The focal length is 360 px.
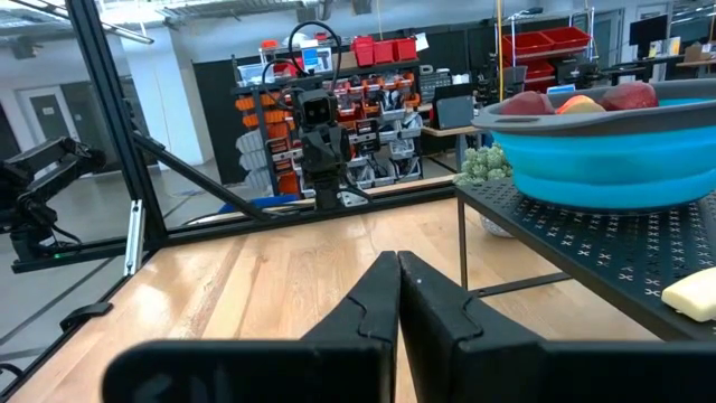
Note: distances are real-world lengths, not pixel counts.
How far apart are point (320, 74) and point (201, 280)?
181.7 centimetres

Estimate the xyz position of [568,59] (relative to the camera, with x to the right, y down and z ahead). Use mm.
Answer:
(2333, -1597, 3993)

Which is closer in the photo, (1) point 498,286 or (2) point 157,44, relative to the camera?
(1) point 498,286

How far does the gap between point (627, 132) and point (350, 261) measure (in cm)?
41.3

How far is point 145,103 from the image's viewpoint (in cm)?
445.5

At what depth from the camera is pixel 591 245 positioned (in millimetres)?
234

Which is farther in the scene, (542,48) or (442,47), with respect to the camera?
(442,47)

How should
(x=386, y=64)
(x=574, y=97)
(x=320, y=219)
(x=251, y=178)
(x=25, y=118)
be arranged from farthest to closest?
(x=25, y=118) → (x=251, y=178) → (x=386, y=64) → (x=320, y=219) → (x=574, y=97)

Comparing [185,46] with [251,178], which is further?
[185,46]

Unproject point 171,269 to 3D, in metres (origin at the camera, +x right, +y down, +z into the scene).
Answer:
(-0.329, 0.115, 0.631)

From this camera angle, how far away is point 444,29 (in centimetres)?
437.2

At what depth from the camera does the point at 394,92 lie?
2.324 m

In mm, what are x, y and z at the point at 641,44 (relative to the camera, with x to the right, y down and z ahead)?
(3437, -1937, 4360)

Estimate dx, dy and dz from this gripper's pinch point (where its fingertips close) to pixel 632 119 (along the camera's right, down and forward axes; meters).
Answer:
(0.152, -0.069, 0.104)

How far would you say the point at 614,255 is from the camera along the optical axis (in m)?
0.219

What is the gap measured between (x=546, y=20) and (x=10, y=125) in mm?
6352

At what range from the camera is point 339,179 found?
764mm

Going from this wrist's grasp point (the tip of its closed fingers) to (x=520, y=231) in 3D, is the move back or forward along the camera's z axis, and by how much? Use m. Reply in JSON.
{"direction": "forward", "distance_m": 0.168}

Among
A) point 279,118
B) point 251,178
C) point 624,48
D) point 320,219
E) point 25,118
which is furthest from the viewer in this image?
point 624,48

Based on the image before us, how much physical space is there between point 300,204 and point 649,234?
2.334 feet

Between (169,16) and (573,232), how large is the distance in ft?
17.297

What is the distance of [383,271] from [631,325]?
1.267 feet

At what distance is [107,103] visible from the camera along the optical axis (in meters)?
0.649

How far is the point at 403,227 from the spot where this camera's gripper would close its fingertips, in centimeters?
56.5

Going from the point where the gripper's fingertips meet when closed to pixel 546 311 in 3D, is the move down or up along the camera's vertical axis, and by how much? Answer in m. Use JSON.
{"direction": "down", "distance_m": 0.099}

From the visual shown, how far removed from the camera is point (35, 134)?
155.28 inches

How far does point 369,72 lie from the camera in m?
2.250
